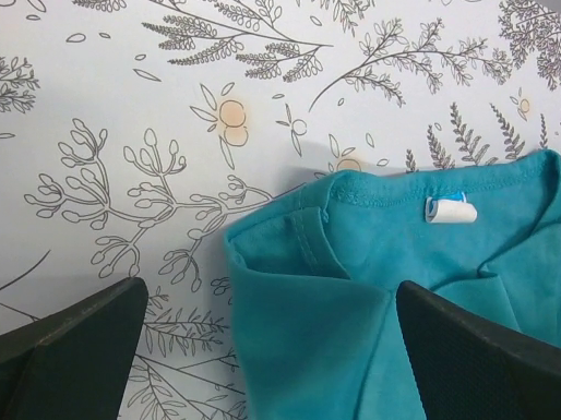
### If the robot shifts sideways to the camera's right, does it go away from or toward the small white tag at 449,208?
toward

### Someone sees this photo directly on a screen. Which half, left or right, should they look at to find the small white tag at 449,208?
right

